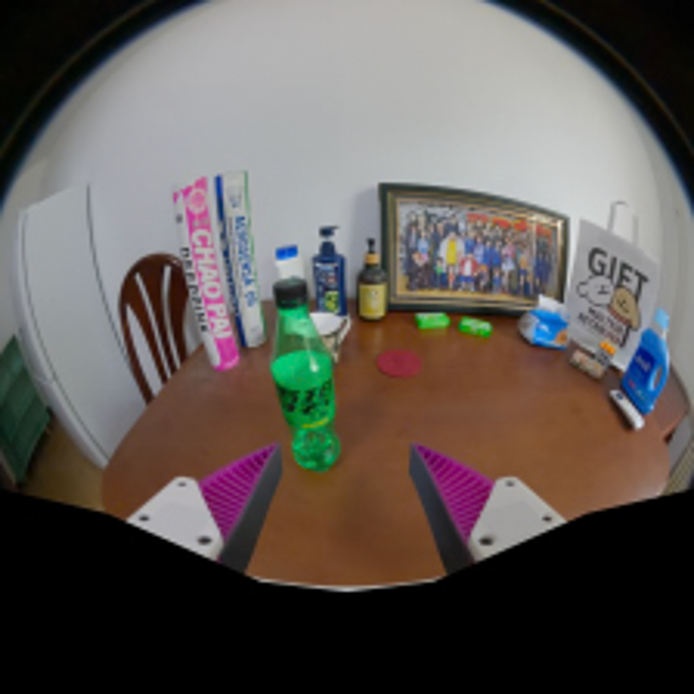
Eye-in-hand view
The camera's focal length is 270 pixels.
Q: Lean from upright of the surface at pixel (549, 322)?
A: 15 degrees
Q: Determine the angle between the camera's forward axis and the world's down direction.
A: 58 degrees
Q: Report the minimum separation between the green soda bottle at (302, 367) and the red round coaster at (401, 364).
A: 21 centimetres
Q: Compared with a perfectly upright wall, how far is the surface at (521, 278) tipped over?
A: 9 degrees
